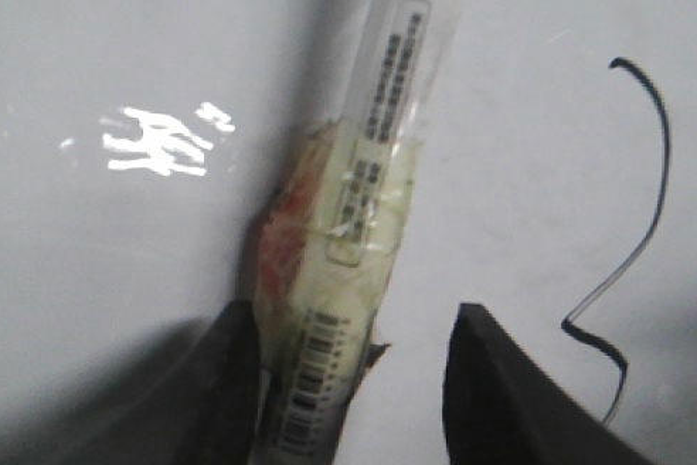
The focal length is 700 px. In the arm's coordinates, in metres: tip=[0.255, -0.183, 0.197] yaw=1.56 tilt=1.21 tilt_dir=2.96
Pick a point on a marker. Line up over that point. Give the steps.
Marker: pixel (332, 234)
Spot straight below the gripper: (356, 352)
Offset right in the picture: about -0.012 m
Offset up in the picture: about 0.009 m
Picture right, in the arm's axes = (cos(yaw), sin(yaw)) = (cos(1.56), sin(1.56)) = (0.011, 1.000)
Picture up, in the arm's axes = (-sin(yaw), cos(yaw)) = (-1.000, 0.011)
Move = offset right * picture right + offset up * picture up = -0.012 * (0.011, 1.000) + 0.009 * (-1.000, 0.011) = (-0.009, -0.012) m
Goal = tip + move = (0.255, -0.183) + (-0.009, -0.012) = (0.246, -0.195) m
Length of the move = sqrt((-0.009)^2 + (-0.012)^2) = 0.015 m
Lined up already (within 0.02 m)? 0.015 < 0.02, so yes
